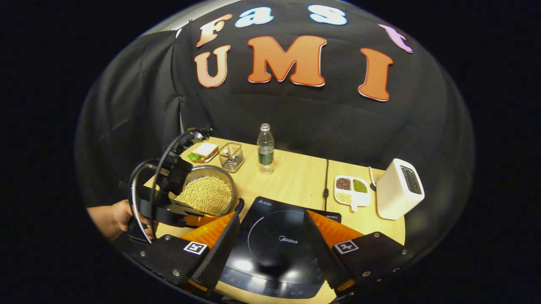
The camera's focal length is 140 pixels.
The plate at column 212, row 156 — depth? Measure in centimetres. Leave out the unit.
62.8
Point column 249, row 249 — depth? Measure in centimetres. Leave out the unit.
26.4
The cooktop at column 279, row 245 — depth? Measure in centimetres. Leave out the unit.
27.5
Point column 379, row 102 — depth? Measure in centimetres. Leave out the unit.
40.7
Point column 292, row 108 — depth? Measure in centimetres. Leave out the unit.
59.2
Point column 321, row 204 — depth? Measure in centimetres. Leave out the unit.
41.7
